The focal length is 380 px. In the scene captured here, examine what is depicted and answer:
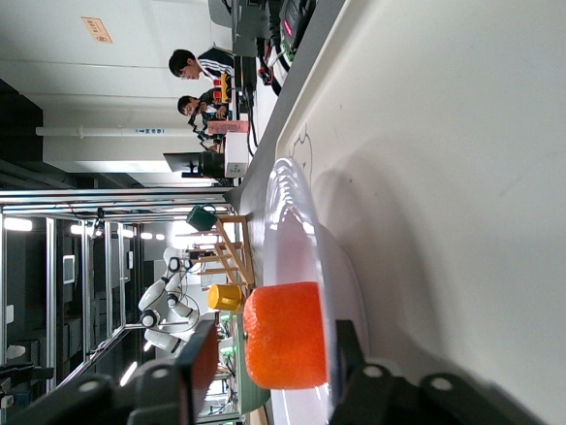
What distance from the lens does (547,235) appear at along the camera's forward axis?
0.286 ft

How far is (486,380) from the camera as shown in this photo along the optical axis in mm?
109

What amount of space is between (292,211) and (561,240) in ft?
0.61

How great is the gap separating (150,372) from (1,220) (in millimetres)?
2248

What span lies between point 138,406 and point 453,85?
13.5cm

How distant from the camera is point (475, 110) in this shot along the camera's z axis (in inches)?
4.37

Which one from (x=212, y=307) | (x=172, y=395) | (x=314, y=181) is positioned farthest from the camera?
(x=212, y=307)

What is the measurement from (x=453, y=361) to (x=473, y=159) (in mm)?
68

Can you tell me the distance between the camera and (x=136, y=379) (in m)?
0.12

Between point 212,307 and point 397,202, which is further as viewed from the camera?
point 212,307

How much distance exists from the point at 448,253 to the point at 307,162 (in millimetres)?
205

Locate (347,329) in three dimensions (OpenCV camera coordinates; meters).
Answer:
(0.025, 0.046, 0.147)

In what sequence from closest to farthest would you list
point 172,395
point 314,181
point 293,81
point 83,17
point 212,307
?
point 172,395
point 314,181
point 293,81
point 212,307
point 83,17

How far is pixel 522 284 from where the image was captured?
9.5 centimetres

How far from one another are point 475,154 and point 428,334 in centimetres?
6.9

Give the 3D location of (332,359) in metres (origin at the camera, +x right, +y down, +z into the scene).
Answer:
(0.018, 0.053, 0.134)

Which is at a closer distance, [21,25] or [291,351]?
[291,351]

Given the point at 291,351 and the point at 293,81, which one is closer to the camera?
the point at 291,351

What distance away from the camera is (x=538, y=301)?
3.54 inches

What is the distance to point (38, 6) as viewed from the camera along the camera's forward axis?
314.1 cm

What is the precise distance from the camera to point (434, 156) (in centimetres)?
13.3

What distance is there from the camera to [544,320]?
88mm

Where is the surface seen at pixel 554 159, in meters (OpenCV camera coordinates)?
(0.063, -0.012, 0.085)
